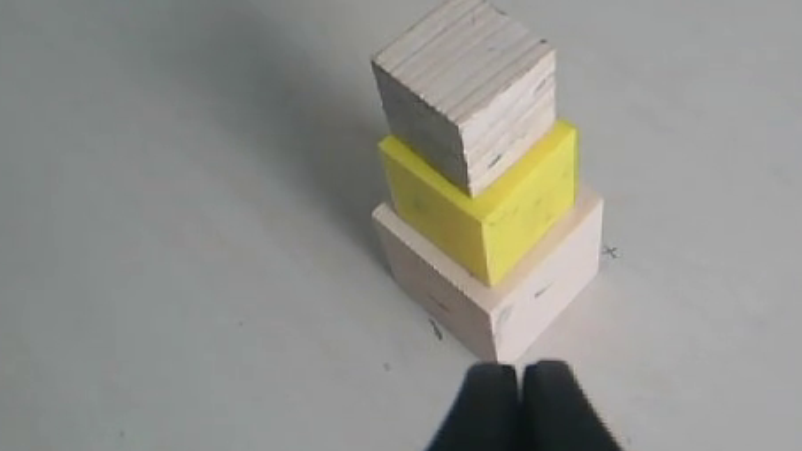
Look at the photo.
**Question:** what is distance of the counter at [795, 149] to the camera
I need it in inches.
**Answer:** 20.7

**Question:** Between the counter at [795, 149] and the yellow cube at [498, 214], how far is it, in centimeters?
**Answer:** 24.8

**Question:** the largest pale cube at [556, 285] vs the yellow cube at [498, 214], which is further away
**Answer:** largest pale cube

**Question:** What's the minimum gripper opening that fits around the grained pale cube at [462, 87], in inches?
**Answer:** 2.6

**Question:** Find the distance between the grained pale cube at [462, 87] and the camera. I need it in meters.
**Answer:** 0.319

